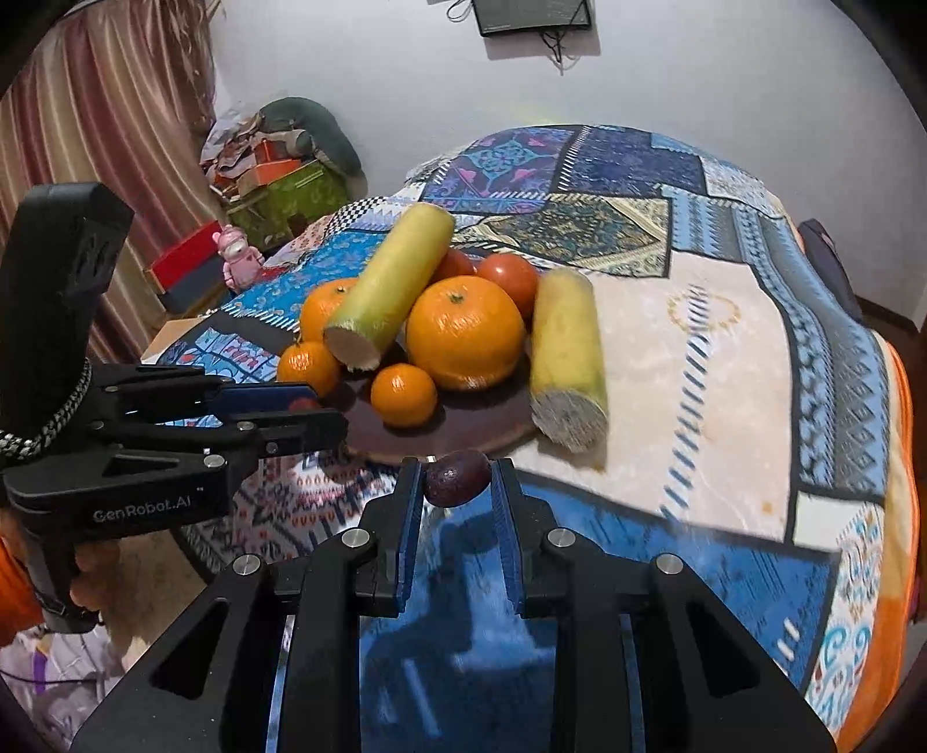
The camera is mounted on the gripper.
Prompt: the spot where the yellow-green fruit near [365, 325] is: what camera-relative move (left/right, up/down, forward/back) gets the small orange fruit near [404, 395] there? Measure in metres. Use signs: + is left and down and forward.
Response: 0.020, -0.036, -0.002

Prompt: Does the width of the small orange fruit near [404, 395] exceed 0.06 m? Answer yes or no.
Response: No.

